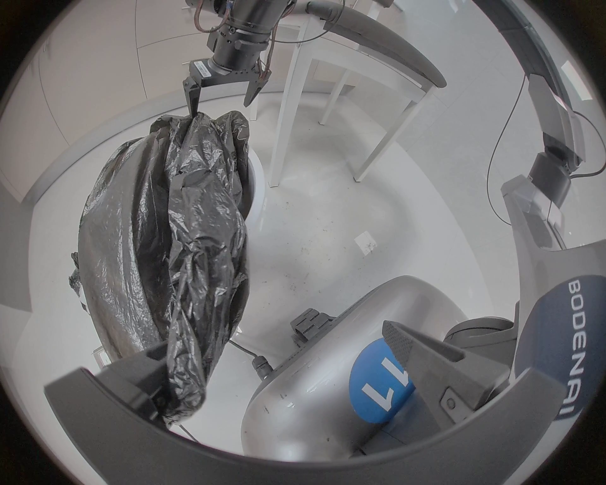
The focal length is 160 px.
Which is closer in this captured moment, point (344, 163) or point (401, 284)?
point (401, 284)

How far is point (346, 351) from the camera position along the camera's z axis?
0.15 metres

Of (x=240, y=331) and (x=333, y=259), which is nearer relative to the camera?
(x=240, y=331)

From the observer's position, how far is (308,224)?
1.558 feet

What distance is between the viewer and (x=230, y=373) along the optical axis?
293 millimetres

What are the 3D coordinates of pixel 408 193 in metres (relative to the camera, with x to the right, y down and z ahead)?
(0.529, -0.246, 0.708)

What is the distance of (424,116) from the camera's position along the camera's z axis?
67.5 cm

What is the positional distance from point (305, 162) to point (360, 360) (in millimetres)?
592

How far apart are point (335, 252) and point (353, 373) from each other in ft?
1.16

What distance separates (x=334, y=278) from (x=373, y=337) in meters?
0.28

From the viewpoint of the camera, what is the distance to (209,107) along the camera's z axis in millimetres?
531

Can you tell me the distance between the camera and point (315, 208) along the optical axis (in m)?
0.50

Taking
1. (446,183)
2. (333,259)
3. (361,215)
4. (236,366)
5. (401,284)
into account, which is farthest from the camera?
(446,183)

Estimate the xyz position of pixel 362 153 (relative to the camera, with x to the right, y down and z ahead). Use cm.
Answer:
(28.6, -43.2, 70.0)

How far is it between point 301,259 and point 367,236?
0.25 m

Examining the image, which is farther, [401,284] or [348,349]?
[401,284]

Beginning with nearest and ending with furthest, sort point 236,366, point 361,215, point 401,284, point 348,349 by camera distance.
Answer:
point 348,349, point 401,284, point 236,366, point 361,215

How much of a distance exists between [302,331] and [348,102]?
1.36 metres

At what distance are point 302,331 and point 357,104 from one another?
141.0 cm

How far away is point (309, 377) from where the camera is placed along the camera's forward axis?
0.14m

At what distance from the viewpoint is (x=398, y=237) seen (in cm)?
58.0

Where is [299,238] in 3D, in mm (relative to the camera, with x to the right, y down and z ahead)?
(-8, -13, 450)

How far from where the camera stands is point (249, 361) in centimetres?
31.5
